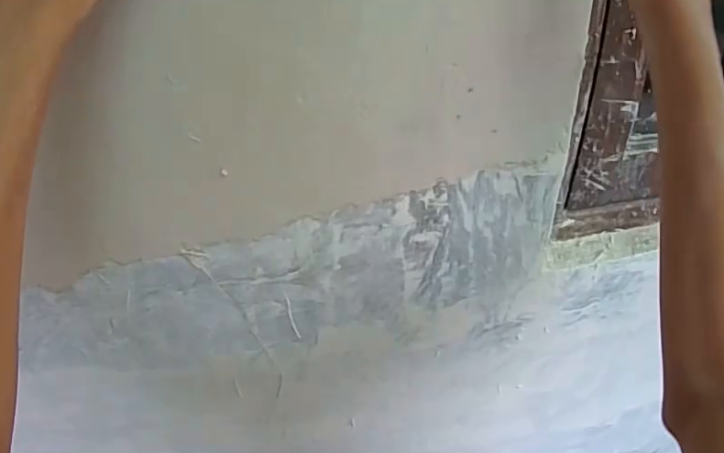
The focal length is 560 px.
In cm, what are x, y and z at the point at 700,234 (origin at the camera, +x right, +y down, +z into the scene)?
(17.3, 0.7, 25.2)

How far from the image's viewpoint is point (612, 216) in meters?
0.51

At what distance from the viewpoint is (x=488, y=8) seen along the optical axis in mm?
323

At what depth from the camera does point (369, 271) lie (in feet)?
1.48

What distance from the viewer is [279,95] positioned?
33.8 cm

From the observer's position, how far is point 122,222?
379mm

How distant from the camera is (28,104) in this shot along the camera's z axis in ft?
0.62

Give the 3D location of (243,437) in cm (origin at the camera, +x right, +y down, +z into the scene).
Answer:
(-13.4, 24.3, 60.3)

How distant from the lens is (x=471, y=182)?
1.350ft

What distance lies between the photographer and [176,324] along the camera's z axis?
45.8 centimetres

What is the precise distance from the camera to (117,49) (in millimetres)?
298
